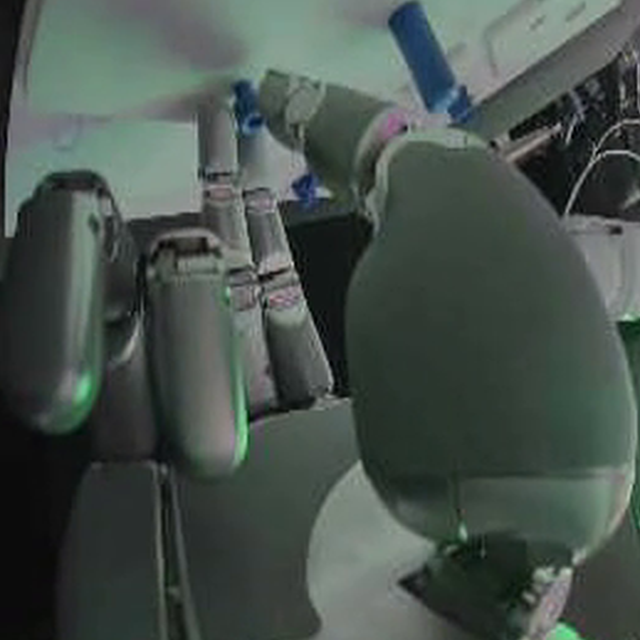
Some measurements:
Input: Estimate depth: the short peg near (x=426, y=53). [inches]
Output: 4.1 inches or so.
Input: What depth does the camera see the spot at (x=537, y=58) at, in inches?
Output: About 9.7 inches from the camera.
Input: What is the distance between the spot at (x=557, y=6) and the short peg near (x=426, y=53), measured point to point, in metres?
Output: About 0.160 metres apart.
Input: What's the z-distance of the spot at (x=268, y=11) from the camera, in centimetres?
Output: Roughly 9.6 centimetres from the viewpoint.
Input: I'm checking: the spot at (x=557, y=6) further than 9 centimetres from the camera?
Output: yes
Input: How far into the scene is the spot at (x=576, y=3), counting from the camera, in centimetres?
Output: It's about 15.4 centimetres away.
